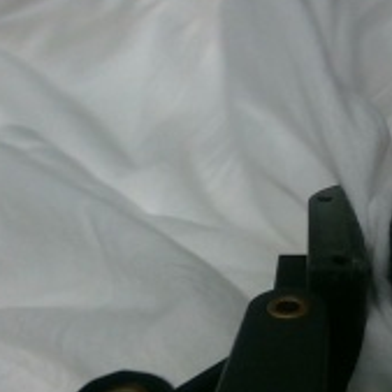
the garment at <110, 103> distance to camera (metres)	0.288
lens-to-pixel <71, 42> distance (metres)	0.315
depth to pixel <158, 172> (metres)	0.257
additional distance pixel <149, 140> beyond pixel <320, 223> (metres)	0.179
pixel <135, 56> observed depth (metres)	0.300
